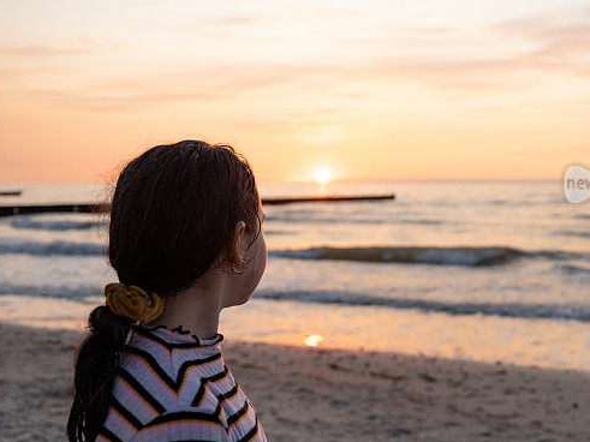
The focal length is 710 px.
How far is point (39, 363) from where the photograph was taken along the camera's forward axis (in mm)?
9378

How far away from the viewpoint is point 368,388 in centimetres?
834

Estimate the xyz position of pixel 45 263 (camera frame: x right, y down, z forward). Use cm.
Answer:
(-801, 135, 2356)

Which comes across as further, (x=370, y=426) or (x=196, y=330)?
(x=370, y=426)

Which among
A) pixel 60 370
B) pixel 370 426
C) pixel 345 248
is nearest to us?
pixel 370 426

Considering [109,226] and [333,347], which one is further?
[333,347]

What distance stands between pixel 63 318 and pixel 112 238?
1275cm

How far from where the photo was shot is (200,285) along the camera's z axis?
139 centimetres

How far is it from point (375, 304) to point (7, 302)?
7.84 m

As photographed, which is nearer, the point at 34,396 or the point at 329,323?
the point at 34,396

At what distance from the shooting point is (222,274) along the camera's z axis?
141cm

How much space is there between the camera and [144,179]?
4.46ft

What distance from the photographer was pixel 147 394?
1245 millimetres

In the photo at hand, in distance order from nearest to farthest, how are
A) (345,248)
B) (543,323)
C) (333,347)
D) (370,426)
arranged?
(370,426), (333,347), (543,323), (345,248)

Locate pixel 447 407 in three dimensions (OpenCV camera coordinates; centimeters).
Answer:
(164, 200, 756)

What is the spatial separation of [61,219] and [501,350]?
43.3 meters

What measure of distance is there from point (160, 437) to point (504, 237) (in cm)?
3585

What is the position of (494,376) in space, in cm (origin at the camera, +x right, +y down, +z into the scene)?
(251, 196, 883)

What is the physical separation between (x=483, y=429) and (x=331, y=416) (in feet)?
5.02

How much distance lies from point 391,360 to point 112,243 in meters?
8.66

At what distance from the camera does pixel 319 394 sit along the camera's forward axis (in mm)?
8099

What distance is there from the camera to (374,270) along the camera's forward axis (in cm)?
2148

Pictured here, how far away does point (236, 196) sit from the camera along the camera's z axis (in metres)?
1.38
